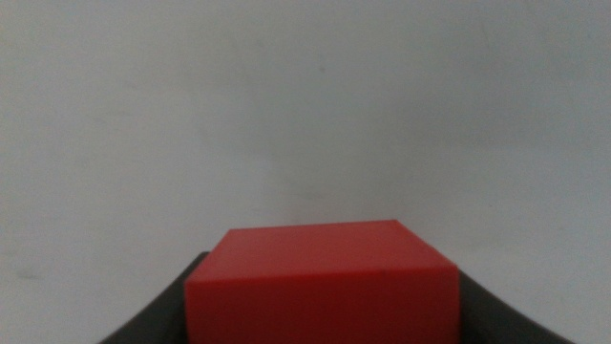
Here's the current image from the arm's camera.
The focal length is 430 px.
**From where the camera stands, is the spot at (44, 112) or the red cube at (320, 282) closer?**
The red cube at (320, 282) is in front.

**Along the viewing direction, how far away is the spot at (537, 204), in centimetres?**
Roughly 17.4 cm.

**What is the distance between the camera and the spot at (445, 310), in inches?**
I'd estimate 3.7 in.

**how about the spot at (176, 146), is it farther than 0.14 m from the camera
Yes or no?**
Yes

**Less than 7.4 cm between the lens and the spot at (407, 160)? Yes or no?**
No

